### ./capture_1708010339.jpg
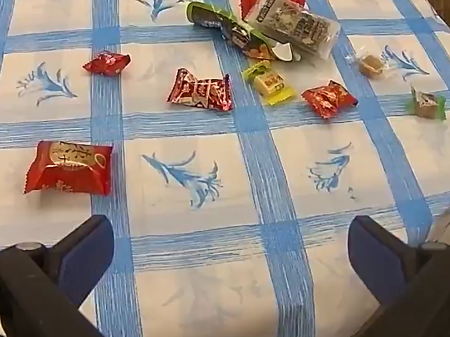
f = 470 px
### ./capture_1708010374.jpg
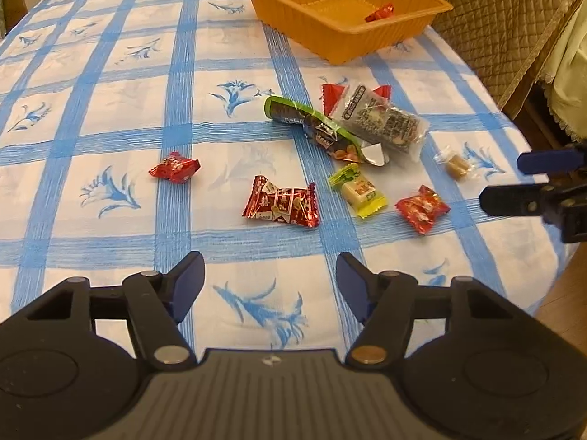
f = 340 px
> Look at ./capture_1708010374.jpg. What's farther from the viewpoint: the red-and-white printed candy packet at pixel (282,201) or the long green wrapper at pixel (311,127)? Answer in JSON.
{"value": "long green wrapper"}
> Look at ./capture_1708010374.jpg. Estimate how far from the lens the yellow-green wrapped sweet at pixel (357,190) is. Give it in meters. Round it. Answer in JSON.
{"value_m": 0.26}
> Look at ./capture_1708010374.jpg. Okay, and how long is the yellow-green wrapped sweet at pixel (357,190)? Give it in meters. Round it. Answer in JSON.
{"value_m": 0.05}
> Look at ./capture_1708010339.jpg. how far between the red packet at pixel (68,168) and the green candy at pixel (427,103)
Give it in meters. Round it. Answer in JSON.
{"value_m": 0.33}
